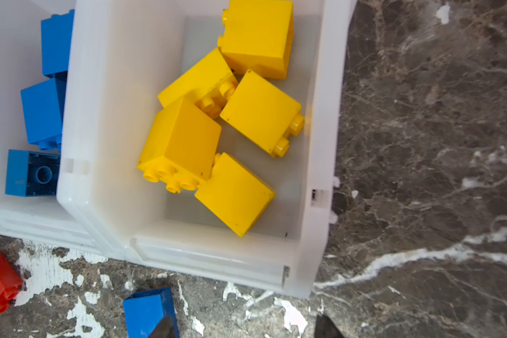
Using pixel coordinates with the origin at the top-left corner, does the blue brick at column 58, row 25 have a larger x value than the yellow lego at column 259, row 111?
(a) no (b) yes
Answer: (a)
To start with the rightmost of the two items in the image, which should the arm pick up, the blue lego at column 147, row 306 or the blue brick at column 58, row 25?
(a) the blue lego (b) the blue brick
Answer: (a)
Which side of the blue lego at column 147, row 306 is the yellow lego at column 259, row 111 on, right or left?
(a) right (b) left
Answer: (a)
